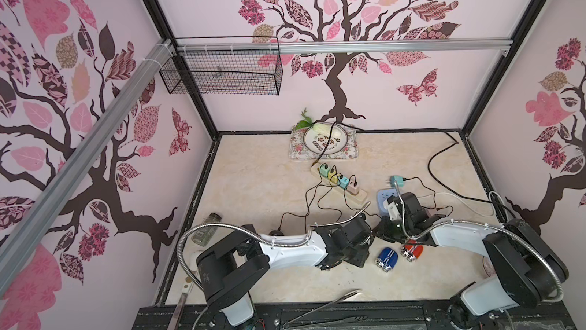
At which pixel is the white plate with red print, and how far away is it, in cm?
(316, 142), 118.2 cm
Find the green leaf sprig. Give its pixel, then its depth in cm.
(307, 122), 120.6 cm
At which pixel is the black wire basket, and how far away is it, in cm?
(219, 65), 95.5 cm
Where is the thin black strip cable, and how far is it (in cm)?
(337, 123), 123.3 cm
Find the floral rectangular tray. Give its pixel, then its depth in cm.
(297, 149), 115.9 cm
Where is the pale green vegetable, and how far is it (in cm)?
(320, 127), 118.7 cm
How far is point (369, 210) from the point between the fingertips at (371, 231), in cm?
9.1
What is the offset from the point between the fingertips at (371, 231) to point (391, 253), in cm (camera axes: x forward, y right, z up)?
-6.7, 5.4, -5.4
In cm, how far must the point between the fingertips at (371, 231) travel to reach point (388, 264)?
12.3
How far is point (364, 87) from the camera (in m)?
1.119
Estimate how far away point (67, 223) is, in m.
0.570
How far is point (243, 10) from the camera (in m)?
0.859
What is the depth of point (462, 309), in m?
0.661
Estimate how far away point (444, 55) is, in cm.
100.9
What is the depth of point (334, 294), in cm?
79.9
